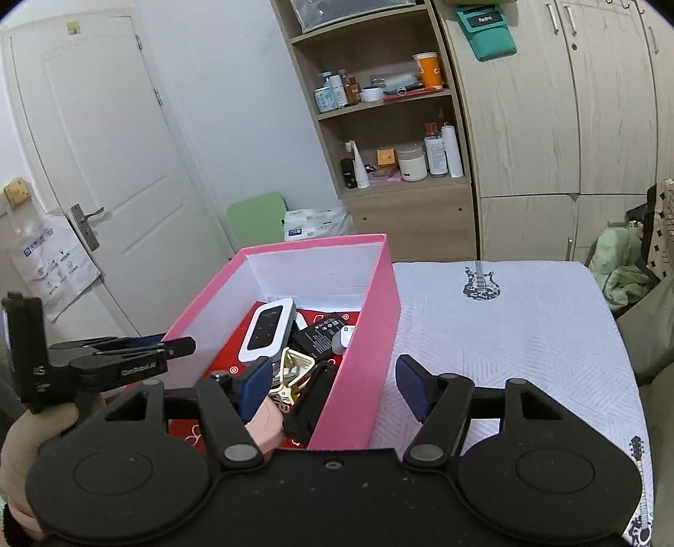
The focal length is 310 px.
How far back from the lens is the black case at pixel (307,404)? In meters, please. Close to 0.268 m.
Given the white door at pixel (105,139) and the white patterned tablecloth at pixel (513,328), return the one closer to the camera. Closer: the white patterned tablecloth
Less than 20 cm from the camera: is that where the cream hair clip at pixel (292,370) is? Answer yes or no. no
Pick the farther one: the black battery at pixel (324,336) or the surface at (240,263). The surface at (240,263) is further.
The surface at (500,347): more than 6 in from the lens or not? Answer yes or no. yes
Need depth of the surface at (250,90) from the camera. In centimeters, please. I'd say 118.9 cm.
